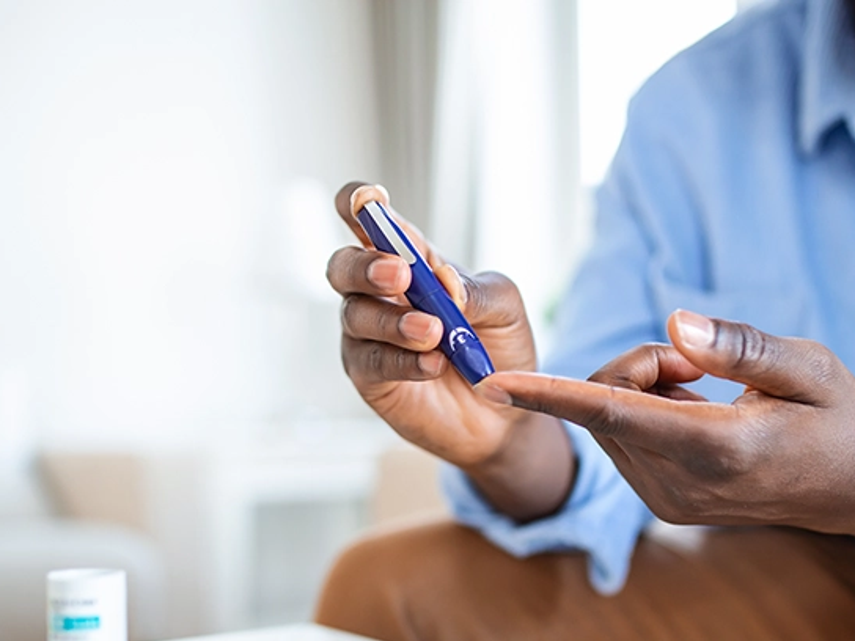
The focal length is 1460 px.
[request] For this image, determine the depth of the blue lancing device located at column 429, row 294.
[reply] About 59 centimetres.
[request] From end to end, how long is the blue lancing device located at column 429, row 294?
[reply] About 9 centimetres.
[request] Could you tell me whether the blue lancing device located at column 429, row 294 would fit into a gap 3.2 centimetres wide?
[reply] Yep.
